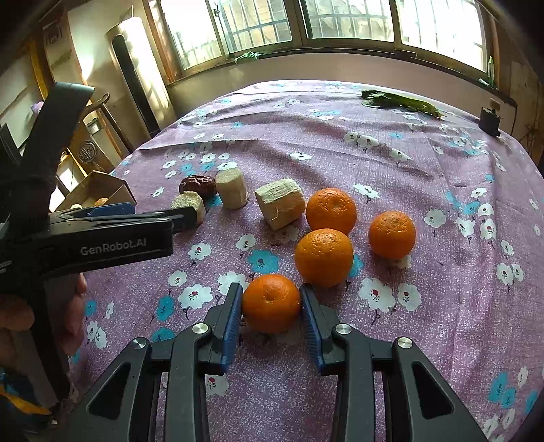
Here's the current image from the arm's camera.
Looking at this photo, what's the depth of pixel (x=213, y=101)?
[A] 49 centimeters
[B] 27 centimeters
[A]
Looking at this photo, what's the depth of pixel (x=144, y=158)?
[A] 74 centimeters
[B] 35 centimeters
[B]
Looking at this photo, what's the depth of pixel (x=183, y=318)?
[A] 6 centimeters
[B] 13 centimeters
[B]
